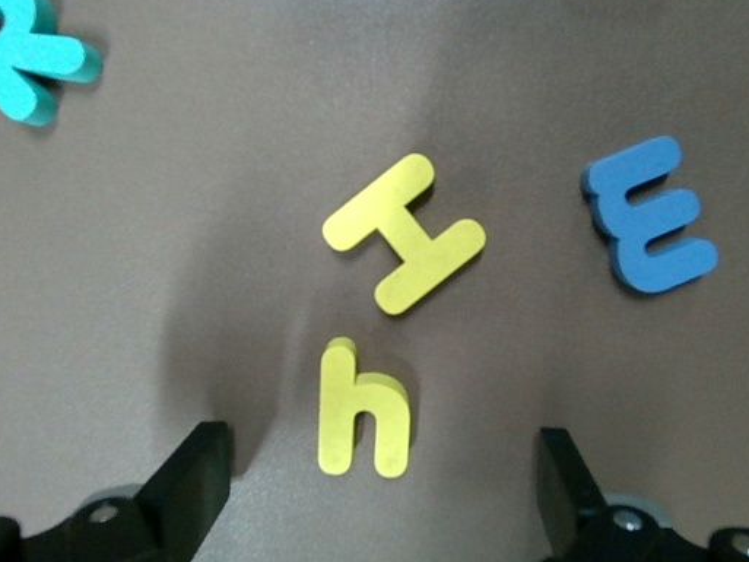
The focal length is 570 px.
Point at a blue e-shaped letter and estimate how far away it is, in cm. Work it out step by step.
Pixel: (650, 234)
Edges: (624, 148), (675, 286)
Size in the image = sqrt((675 - 624)**2 + (286 - 148)**2) = 147 px
Physical size ~ 3.7 cm
Distance = focal length * physical size / size in the image = 570 * 3.7 / 147 = 14.3 cm
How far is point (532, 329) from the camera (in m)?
0.150
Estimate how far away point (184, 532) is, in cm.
12.3
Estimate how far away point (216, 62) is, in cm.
14.3
